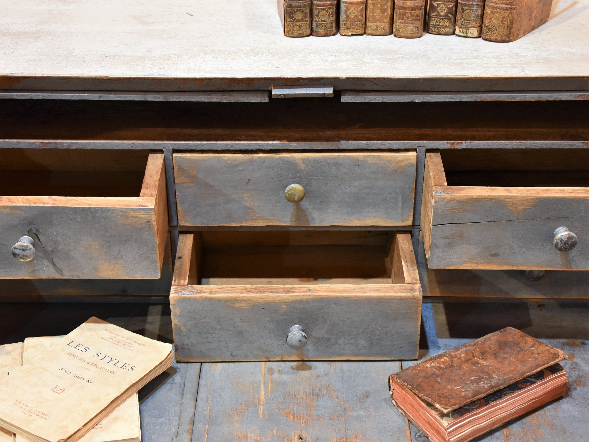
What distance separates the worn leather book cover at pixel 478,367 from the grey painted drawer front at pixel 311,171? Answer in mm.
Best guess: 266 millimetres.
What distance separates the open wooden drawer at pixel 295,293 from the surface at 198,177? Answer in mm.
Best guess: 160 millimetres.
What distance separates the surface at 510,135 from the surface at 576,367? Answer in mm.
Best guess: 267 millimetres.
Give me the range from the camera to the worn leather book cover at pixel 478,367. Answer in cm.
The camera is 91.3 centimetres from the worn leather book cover at pixel 478,367.
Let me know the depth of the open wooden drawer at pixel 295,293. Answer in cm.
About 92.3 centimetres from the camera.
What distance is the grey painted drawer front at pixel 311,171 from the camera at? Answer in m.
It's about 0.941 metres away.
